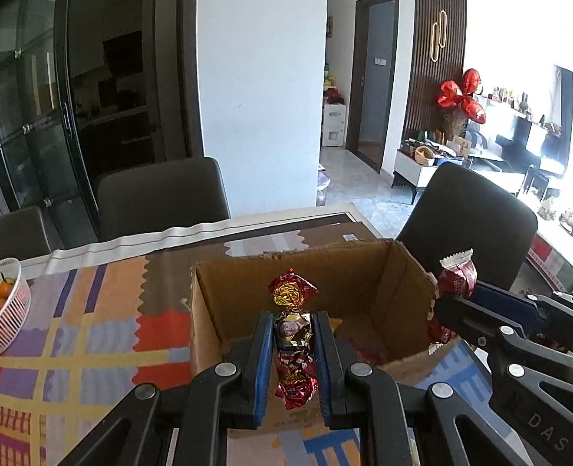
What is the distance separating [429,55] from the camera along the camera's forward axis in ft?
5.724

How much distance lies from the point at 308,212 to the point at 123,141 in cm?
306.2

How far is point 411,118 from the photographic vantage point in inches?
84.69

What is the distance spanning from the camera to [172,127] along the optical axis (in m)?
1.278

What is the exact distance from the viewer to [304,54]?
1068 millimetres

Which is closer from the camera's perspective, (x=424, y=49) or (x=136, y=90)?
(x=424, y=49)

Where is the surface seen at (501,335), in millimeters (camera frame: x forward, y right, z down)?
(79, 91, 41)

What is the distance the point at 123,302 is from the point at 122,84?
3434mm

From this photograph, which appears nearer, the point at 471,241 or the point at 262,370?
the point at 262,370

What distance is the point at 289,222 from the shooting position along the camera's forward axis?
61.1 centimetres

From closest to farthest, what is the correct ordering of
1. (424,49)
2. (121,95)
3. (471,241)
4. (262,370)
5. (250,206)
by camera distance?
1. (262,370)
2. (471,241)
3. (250,206)
4. (424,49)
5. (121,95)

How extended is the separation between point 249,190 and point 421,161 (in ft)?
4.965

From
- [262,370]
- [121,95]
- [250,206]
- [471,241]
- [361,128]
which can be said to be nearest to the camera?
[262,370]

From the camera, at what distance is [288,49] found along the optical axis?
40.88 inches

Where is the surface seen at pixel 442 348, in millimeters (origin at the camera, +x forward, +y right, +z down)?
(180, 130, 94)

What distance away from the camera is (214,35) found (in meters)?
0.918

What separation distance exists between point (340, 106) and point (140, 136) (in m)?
2.542

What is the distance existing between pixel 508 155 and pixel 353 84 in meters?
2.297

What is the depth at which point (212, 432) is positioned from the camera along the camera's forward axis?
0.164 ft

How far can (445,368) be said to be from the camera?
300 mm

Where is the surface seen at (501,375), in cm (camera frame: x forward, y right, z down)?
(6.4, 8.0, 5.1)

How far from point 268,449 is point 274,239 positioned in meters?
0.401

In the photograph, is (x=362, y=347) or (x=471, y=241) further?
(x=471, y=241)
